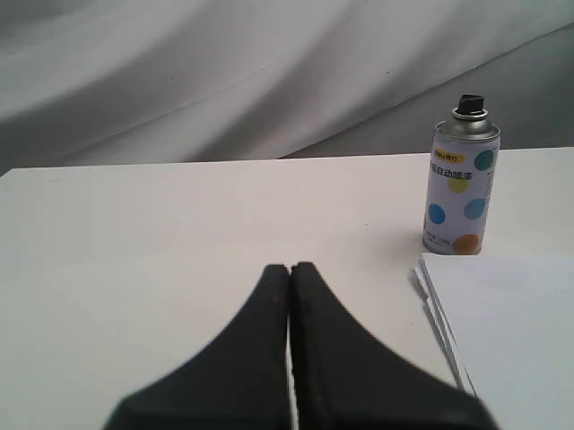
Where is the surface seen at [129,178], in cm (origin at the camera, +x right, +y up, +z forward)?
(-23.7, 2.5, 67.5)

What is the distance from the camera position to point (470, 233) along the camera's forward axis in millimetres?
443

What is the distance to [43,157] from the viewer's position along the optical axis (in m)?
0.89

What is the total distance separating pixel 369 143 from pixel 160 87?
1.411 ft

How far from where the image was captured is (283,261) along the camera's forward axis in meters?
0.47

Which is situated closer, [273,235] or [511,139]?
[273,235]

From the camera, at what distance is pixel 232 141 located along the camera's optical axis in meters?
0.90

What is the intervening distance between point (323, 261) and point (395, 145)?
0.53m

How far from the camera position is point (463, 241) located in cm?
44.6

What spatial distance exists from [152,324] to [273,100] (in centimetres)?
56.5

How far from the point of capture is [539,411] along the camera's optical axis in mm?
293

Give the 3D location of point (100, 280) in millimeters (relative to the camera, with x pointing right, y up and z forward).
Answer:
(-189, -88, 454)

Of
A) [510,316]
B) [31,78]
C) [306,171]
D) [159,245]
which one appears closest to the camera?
[510,316]

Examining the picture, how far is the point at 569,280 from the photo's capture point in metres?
0.41

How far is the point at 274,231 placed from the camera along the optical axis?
52.0 cm

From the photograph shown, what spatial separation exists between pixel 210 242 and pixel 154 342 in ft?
0.49

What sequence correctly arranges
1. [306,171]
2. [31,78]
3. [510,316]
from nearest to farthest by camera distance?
1. [510,316]
2. [306,171]
3. [31,78]

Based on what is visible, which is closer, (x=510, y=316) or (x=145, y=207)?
(x=510, y=316)

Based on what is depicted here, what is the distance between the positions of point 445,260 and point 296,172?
0.28m

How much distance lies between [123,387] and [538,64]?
35.79 inches

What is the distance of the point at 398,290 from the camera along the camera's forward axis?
41.8 centimetres

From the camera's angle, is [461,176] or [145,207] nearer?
[461,176]

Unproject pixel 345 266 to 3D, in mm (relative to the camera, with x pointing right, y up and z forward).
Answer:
(62, -74, 454)
